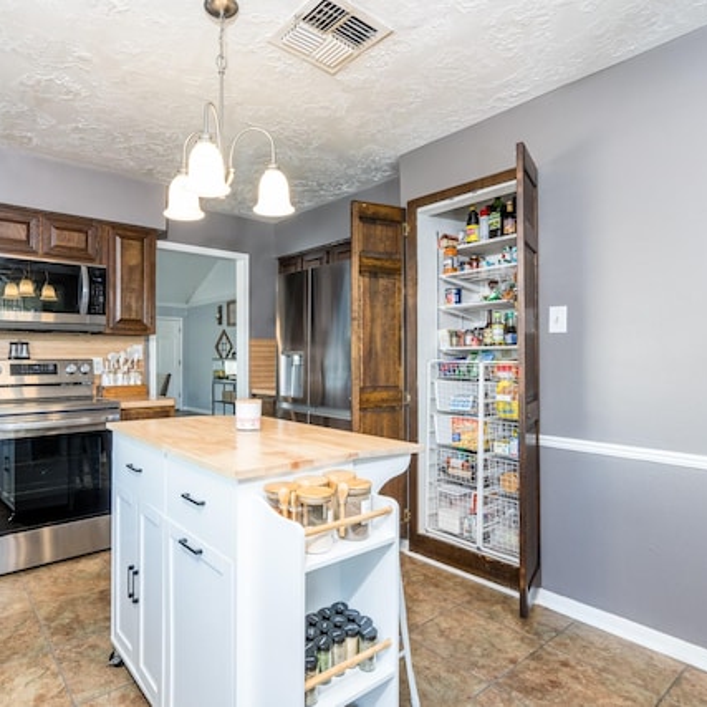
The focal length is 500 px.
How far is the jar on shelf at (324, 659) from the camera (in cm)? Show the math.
Edge pixels: (325, 635), (325, 683)
Real size ≈ 12.7 cm
Size in pixels = 683 - 635 = 48 px
Distance from the camera = focal length · real size / size in pixels = 500 · 12.7 / 48 = 132.3 cm
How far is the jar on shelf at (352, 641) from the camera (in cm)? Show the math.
Edge pixels: (350, 622), (350, 658)
Real size ≈ 9.9 cm
Size in pixels = 658 - 622 = 36 px
Distance from the camera = focal length · real size / size in pixels = 500 · 9.9 / 36 = 137.5 cm
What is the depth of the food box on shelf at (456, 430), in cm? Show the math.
Edge pixels: (434, 429), (479, 429)
Real size ≈ 28.4 cm
Size in pixels = 479 - 434 = 45 px
Distance from the camera = focal length · real size / size in pixels = 500 · 28.4 / 45 = 315.6 cm
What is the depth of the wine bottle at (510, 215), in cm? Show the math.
Edge pixels: (509, 196), (509, 235)
Real size ≈ 22.3 cm
Size in pixels = 235 - 196 = 39 px
Distance from the camera = focal length · real size / size in pixels = 500 · 22.3 / 39 = 285.9 cm
